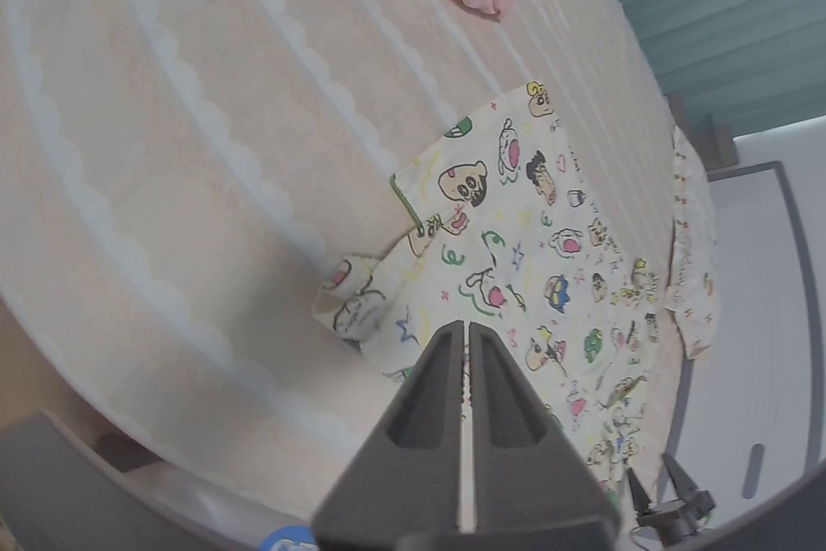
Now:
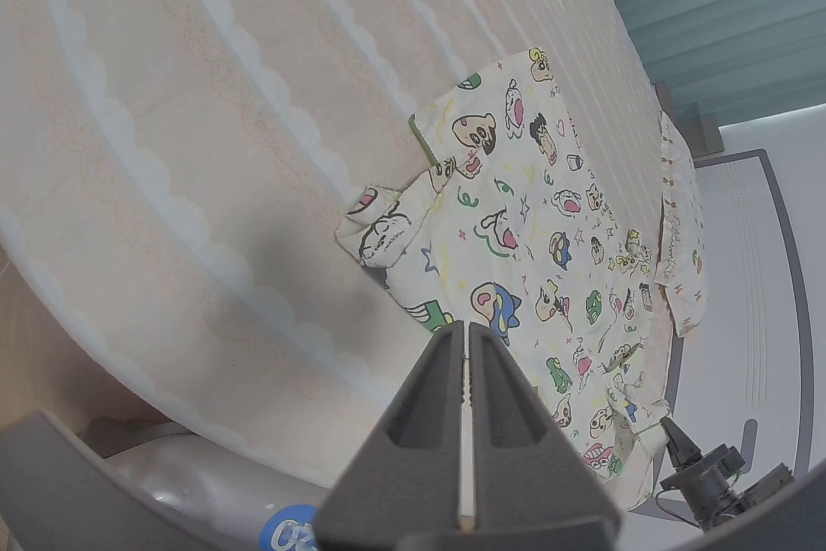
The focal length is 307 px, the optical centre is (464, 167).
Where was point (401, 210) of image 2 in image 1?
[374, 285]
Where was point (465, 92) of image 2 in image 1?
[453, 141]
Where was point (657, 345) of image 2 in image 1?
[665, 370]
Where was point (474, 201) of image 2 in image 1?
[459, 258]
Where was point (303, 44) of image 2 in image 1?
[274, 111]
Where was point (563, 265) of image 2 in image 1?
[560, 308]
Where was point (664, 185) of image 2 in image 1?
[676, 204]
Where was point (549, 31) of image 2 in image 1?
[552, 57]
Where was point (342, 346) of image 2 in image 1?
[321, 409]
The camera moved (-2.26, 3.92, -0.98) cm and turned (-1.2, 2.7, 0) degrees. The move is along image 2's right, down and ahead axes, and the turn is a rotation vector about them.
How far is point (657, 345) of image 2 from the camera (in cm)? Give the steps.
Match in image 1: (665, 370)
Lens distortion: too large to triangulate
Depth by eye ≈ 64.2 cm
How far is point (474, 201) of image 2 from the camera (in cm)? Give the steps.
Match in image 1: (459, 258)
Lens distortion: small
Without the rotation = (459, 258) rotated by (1.2, -2.7, 0) degrees = (445, 251)
Parallax in y = 251 - 201 = 50 px
Pixels from centre = 251 - 167 = 84 px
Depth = (focal length * move down - pixels from centre * move ahead) / parallax = (307 * 3.92 - 84 * (-0.98)) / 50 = (1203.44 - (-82.32)) / 50 = 1285.76 / 50 = 25.7 cm
